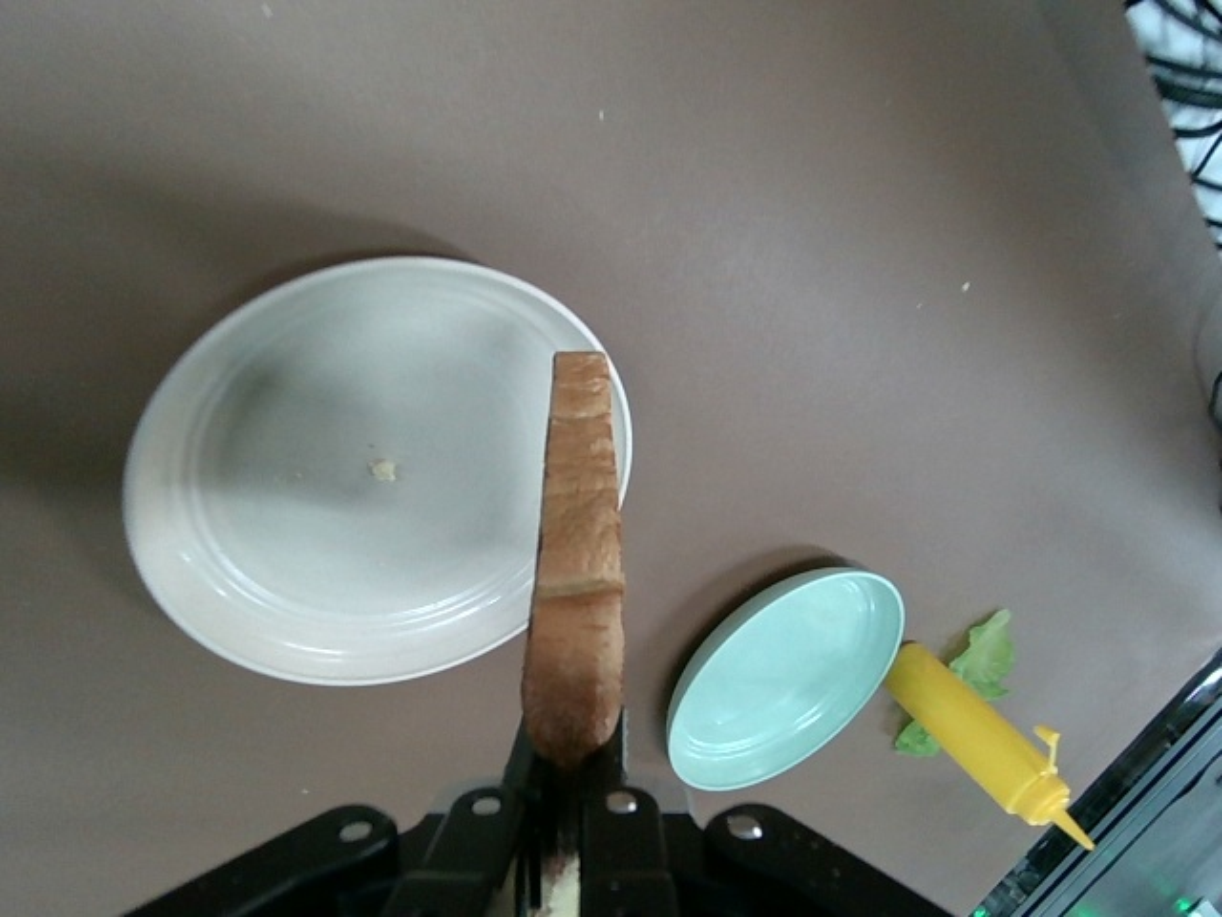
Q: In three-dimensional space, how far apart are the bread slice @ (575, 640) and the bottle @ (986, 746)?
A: 543 mm
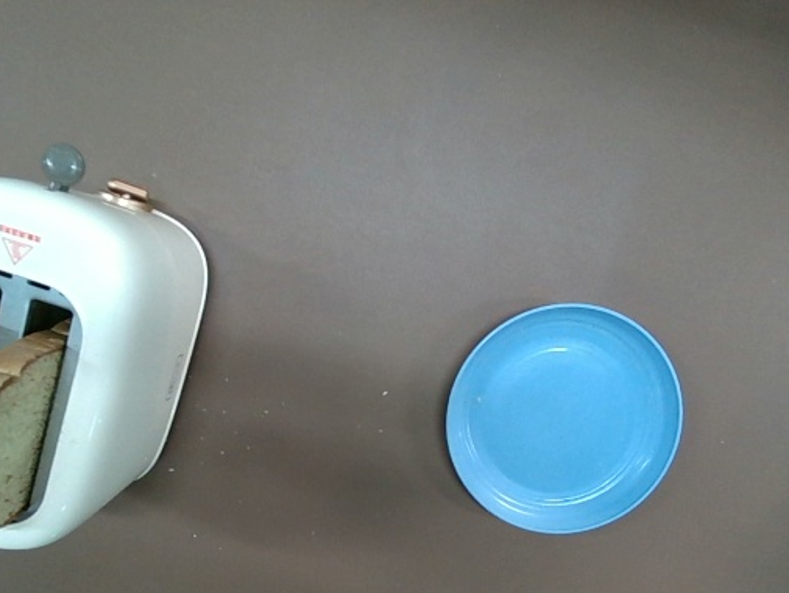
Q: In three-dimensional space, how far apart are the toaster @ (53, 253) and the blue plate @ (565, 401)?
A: 400 mm
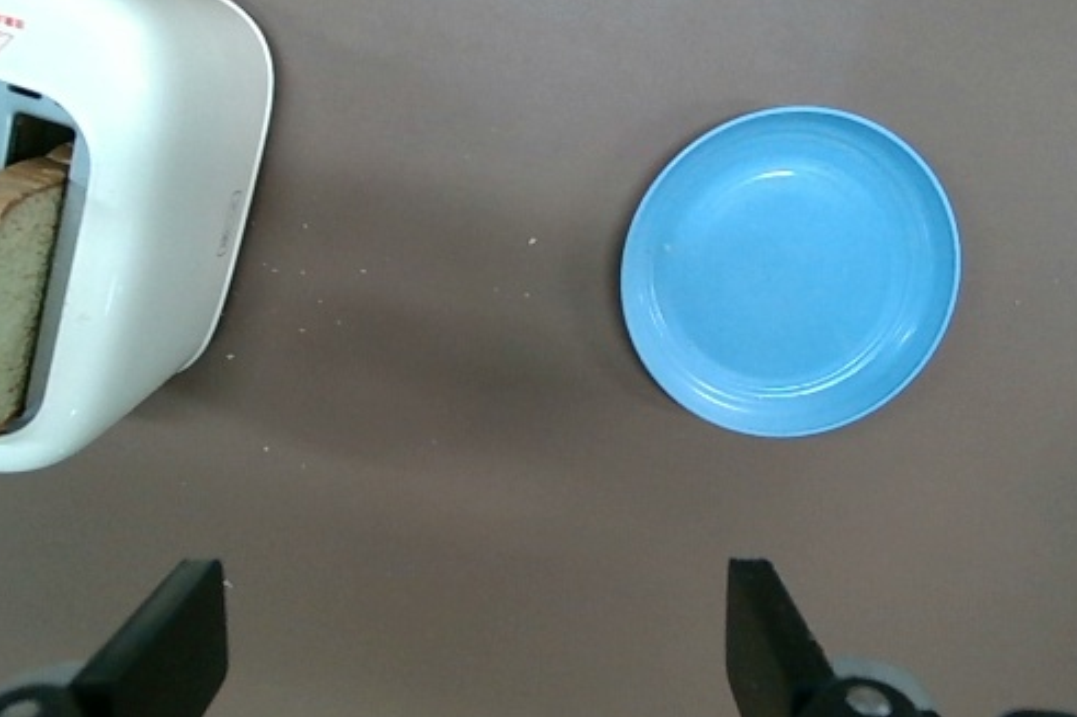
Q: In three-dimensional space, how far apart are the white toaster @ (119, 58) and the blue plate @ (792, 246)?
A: 374 mm
